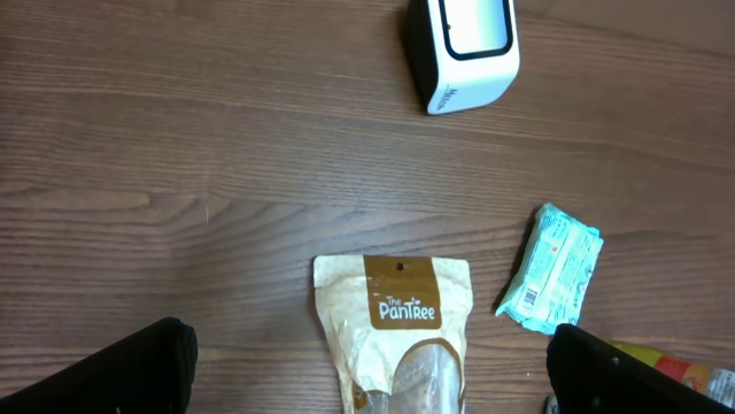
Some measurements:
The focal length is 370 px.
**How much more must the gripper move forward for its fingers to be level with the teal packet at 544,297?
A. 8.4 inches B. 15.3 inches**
A.

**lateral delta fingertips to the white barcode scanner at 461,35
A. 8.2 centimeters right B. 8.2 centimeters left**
A.

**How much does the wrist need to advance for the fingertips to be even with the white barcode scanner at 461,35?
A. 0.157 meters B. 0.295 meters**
B.

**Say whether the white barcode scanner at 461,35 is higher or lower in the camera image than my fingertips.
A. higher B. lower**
A.

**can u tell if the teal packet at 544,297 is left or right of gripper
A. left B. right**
B.

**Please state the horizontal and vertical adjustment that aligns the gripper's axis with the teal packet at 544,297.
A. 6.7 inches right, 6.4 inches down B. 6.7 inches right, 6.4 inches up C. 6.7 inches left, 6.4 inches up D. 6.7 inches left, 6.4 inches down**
A.

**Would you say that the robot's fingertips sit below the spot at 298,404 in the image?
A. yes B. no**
B.

